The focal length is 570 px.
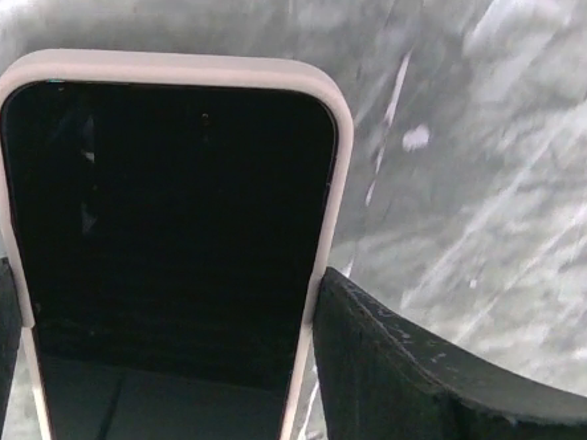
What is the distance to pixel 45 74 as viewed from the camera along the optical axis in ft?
0.340

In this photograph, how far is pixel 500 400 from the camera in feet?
0.237

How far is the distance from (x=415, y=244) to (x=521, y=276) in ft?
0.138

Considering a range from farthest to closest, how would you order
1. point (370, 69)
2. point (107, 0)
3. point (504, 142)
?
point (504, 142)
point (370, 69)
point (107, 0)

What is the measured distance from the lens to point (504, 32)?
0.142 meters

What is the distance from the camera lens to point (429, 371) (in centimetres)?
8.6

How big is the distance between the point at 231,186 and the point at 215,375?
60 mm

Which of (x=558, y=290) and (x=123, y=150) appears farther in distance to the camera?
(x=558, y=290)

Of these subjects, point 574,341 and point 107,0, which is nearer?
point 107,0

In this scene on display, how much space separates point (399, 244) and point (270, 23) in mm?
77

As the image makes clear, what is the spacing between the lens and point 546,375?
230 millimetres

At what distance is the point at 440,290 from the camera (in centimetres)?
18.8

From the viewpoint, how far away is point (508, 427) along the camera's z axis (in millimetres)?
61

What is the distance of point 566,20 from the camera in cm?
14.5

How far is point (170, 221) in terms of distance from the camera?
0.411 ft

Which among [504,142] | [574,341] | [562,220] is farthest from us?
[574,341]

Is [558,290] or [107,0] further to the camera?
[558,290]

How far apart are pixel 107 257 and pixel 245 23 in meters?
0.061

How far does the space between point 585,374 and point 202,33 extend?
0.197 m

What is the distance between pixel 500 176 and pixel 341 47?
6.3 cm

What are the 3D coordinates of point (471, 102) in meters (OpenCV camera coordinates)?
(0.043, -0.029, 0.151)

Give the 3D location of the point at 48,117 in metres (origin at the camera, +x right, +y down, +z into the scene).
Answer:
(-0.049, -0.021, 0.108)

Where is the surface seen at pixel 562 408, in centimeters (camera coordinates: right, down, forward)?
(2.9, 2.1, 6.8)
